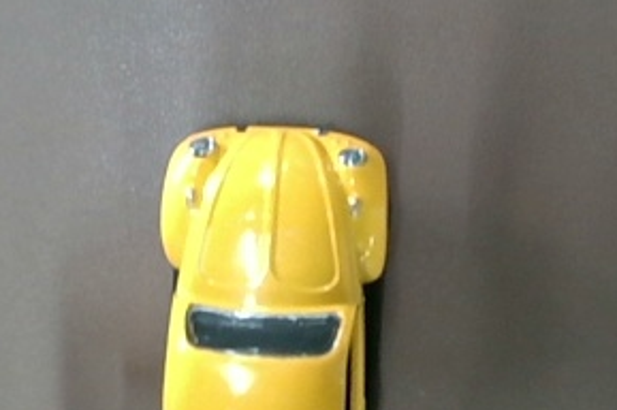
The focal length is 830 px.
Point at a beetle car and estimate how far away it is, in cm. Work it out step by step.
Location: (272, 208)
Opposite edges: (165, 367), (363, 370)
Span in pixels = √((363 − 165)² + (370 − 367)²) = 198 px
Actual span ≈ 3.8 cm
Distance = focal length × actual span / span in pixels = 830 × 3.8 / 198 = 15.9 cm
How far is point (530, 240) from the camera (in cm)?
18.2
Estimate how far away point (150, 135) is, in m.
0.186
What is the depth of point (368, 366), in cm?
18.7
